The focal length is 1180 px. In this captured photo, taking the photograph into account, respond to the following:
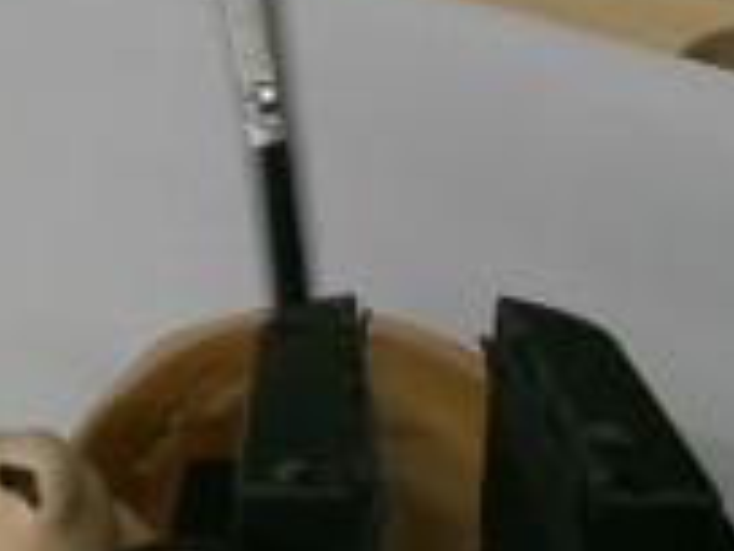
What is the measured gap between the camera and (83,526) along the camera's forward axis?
4.60 inches

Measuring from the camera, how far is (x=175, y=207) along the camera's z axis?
0.267 meters

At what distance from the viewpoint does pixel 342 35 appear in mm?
290

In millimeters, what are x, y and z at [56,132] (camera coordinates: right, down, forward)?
(-77, -35, 286)

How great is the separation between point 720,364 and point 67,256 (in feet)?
0.465

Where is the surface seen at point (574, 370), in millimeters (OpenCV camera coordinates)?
(16, 7, 91)

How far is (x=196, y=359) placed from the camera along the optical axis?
0.492 feet

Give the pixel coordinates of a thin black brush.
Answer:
(250, 40)

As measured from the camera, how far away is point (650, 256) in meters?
0.240

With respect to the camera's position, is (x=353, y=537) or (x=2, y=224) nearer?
(x=353, y=537)

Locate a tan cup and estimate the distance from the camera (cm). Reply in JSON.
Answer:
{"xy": [164, 407], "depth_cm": 15.1}

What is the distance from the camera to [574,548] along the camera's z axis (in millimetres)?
76

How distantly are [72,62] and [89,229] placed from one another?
0.184 feet

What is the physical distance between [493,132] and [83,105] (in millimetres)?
103

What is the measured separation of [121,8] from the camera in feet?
1.009

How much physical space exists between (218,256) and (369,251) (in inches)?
1.32

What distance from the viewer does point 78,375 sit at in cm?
24.5
